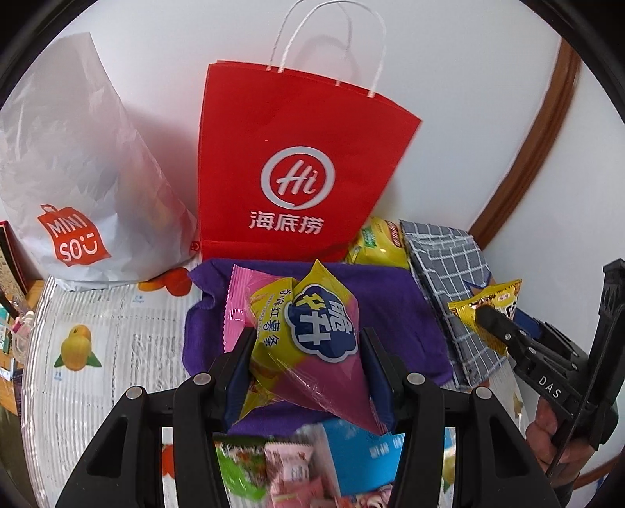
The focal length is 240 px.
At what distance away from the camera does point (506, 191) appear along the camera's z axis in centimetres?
45.1

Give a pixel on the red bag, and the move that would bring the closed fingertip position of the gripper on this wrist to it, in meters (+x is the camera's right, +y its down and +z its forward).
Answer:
(296,164), offset (-0.012, -0.150, 0.111)

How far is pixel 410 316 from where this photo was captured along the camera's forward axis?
14.05 inches

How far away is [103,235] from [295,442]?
0.973 ft

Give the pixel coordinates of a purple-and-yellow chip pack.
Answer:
(312, 344)

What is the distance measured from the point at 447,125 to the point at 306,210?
0.34 m

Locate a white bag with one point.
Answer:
(78,164)

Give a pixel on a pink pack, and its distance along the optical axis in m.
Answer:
[238, 308], 0.136 m

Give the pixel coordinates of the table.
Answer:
(97, 312)

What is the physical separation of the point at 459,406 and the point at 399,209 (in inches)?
18.91

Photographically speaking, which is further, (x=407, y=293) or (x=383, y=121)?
(x=407, y=293)

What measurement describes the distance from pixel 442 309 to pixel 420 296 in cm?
4.4

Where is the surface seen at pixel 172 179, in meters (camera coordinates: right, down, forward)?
(-0.214, -0.145, 0.315)

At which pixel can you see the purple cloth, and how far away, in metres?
(390, 312), 0.362 metres

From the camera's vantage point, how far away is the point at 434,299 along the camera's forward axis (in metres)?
0.36

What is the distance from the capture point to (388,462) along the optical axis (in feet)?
0.56

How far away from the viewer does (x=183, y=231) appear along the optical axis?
0.30 metres

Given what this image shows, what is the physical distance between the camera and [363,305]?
361 millimetres

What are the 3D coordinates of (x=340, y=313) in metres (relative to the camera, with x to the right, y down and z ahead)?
(0.014, 0.019, 0.108)

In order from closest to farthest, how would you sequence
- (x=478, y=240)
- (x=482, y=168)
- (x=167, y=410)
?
(x=167, y=410) < (x=482, y=168) < (x=478, y=240)

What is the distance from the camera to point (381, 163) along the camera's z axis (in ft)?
0.83

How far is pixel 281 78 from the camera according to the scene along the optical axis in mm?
162

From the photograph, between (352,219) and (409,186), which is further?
(409,186)
